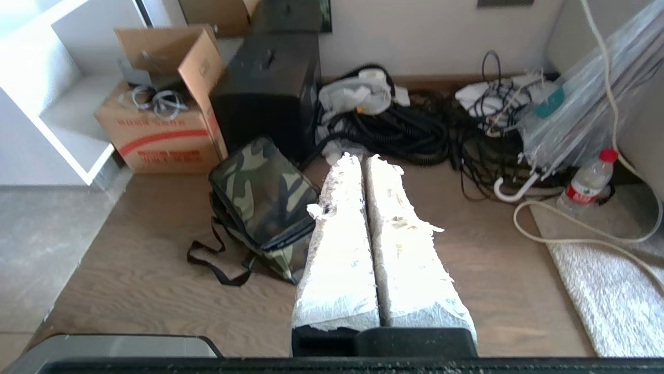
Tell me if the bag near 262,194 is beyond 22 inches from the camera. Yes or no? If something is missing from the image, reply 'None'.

yes

